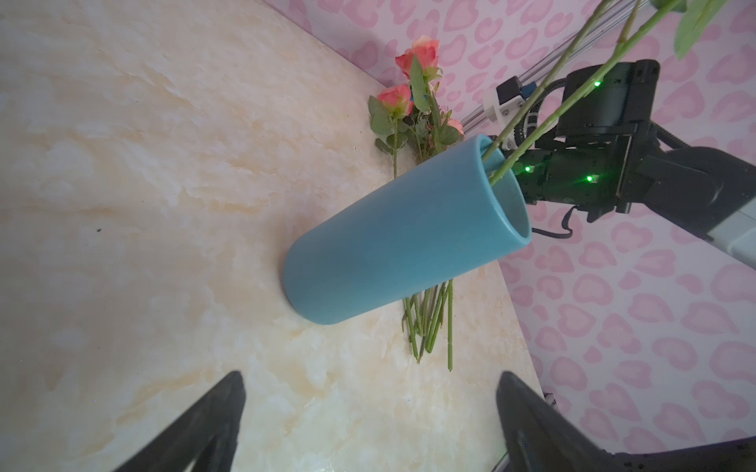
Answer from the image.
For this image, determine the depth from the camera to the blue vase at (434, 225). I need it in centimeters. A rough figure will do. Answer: It's about 16cm away.
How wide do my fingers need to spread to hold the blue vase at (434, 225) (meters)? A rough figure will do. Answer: Probably around 0.08m.
